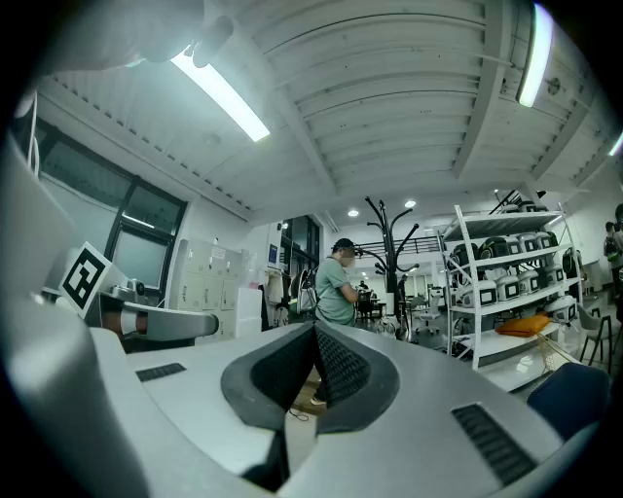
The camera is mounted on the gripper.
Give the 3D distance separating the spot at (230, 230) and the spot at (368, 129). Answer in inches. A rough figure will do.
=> 110 inches
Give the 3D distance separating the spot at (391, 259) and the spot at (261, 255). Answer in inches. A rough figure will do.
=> 125 inches
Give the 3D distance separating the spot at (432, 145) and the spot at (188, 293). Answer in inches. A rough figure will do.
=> 140 inches
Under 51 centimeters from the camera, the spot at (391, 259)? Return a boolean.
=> false
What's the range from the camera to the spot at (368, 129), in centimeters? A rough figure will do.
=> 130 centimeters
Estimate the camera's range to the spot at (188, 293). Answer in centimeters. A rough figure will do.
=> 147 centimeters
